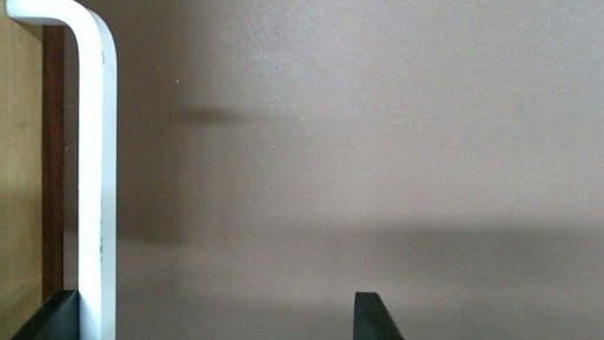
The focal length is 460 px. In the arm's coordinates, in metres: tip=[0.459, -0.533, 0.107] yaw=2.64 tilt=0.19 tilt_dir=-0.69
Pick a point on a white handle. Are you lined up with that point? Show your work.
White handle: pixel (32, 8)
Where the gripper would land: (267, 220)
Error right in the image: about -0.054 m
Error up in the image: about 0.102 m
Image right, in the arm's axes = (cos(yaw), sin(yaw)) = (cos(2.64), sin(2.64)) = (-0.877, 0.481)
Image up, in the arm's axes = (-sin(yaw), cos(yaw)) = (-0.481, -0.877)
Move = error right * image right + error up * image up = -0.054 * (-0.877, 0.481) + 0.102 * (-0.481, -0.877) = (-0.002, -0.115) m
New position = tip + move = (0.459, -0.533) + (-0.002, -0.115) = (0.457, -0.648) m
Distance to move = sqrt((-0.002)^2 + (-0.115)^2) = 0.115 m
Lined up (within 0.02 m)? 0.115 >= 0.02, so no
